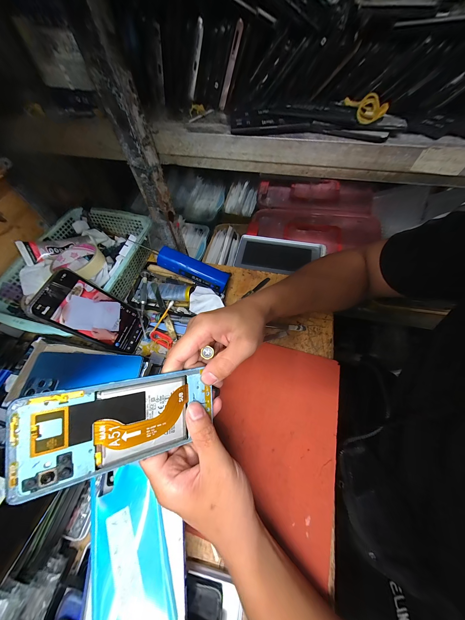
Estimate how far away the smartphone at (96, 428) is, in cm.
18.5
